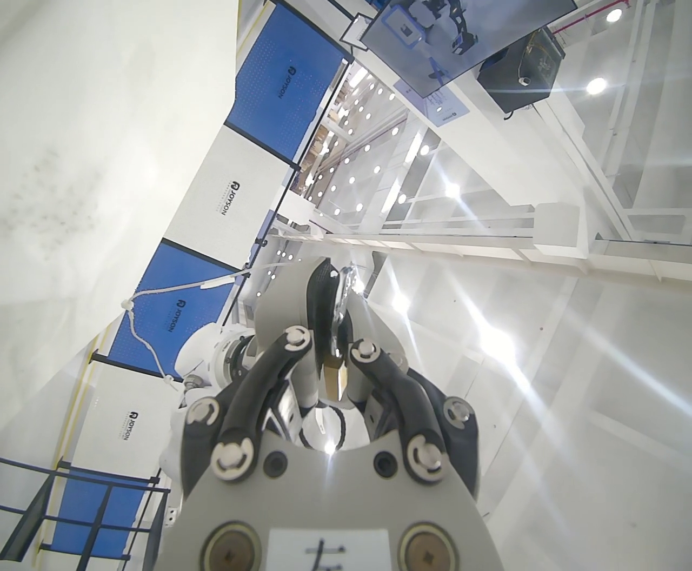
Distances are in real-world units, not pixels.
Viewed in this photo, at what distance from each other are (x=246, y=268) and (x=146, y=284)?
1153 mm

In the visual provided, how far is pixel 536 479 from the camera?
4.304m

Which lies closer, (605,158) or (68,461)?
(68,461)

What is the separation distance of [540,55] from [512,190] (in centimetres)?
201.2

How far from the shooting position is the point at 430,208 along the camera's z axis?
6.626 meters

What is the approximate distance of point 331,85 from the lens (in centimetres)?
307.9

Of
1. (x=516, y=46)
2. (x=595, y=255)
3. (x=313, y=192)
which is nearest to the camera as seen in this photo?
(x=516, y=46)

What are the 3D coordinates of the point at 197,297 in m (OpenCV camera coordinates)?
(-1.702, 0.136, 3.134)

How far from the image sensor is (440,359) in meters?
6.029

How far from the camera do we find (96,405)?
3178mm

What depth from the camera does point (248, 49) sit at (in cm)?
272.2

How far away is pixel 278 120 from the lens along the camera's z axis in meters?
2.993

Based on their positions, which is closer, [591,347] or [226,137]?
[226,137]

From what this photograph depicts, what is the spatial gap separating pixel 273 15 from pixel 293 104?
0.963 m

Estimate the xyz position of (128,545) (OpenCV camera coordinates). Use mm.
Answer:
(-3375, 4214, 3697)

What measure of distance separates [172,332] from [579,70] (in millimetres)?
8039

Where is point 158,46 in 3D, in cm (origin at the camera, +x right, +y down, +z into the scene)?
(-15.5, -20.9, 20.6)

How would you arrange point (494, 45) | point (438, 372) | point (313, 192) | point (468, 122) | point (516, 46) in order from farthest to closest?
point (313, 192) → point (438, 372) → point (468, 122) → point (516, 46) → point (494, 45)

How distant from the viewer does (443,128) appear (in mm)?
3522

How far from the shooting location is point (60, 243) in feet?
0.714

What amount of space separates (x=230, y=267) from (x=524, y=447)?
19.728ft

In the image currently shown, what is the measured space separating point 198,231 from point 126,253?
291.1 centimetres

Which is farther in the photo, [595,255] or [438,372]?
[438,372]
